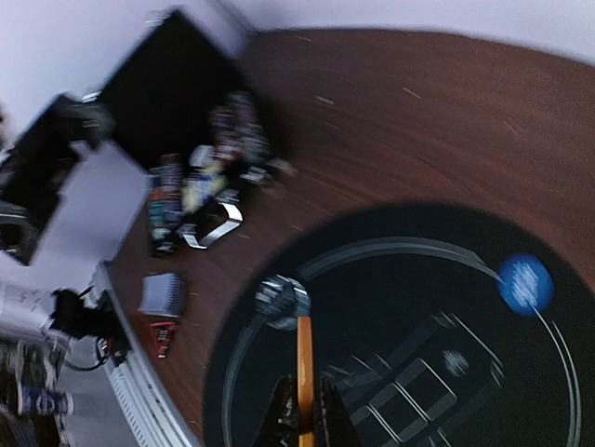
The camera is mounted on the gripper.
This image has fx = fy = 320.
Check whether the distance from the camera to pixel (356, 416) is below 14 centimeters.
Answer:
Nope
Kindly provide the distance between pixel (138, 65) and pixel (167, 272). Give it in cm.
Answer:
Around 39 centimeters, point to point.
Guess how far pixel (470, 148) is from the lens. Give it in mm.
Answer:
It's 309 millimeters away.
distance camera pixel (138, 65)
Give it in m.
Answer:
About 0.49 meters from the camera.
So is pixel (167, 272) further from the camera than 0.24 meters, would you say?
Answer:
Yep
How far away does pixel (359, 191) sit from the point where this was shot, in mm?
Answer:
369 millimeters from the camera.
